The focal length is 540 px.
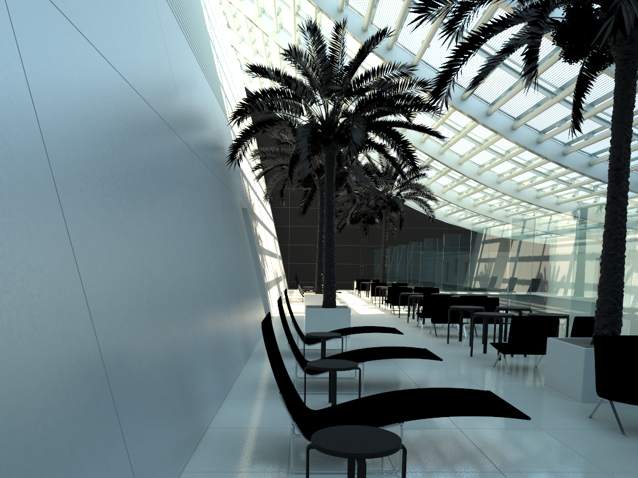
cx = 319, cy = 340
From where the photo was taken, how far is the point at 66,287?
9.18ft

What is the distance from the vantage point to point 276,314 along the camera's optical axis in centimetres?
1754

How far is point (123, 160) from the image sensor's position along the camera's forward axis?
4317 mm

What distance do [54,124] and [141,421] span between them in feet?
6.00

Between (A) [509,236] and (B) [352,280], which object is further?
(B) [352,280]

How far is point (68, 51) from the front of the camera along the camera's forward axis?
3.58 m

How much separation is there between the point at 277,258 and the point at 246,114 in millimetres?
19114

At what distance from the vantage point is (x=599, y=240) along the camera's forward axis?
902 centimetres

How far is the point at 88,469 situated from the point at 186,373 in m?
2.28

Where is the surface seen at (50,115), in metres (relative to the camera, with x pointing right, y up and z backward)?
(-1.51, 1.27, -3.07)

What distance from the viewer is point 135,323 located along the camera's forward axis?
3.76 meters

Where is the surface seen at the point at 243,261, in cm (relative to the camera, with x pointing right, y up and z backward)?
(-163, 170, -1178)

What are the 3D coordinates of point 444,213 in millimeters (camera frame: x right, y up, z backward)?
(8332, 8383, -36050)

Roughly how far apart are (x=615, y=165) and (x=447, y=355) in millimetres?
4192

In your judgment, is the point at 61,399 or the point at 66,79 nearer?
the point at 61,399

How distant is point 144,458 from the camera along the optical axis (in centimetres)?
339

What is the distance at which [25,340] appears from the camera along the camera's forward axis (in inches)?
90.4

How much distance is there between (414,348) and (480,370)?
1526 mm

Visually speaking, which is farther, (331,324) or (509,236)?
(509,236)

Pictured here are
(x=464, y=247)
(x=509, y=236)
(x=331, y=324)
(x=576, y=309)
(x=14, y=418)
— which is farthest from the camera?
(x=464, y=247)

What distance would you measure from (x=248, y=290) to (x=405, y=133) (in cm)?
1538

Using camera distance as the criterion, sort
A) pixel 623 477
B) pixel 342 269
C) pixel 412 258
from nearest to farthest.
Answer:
1. pixel 623 477
2. pixel 412 258
3. pixel 342 269

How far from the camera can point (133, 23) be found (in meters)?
5.76
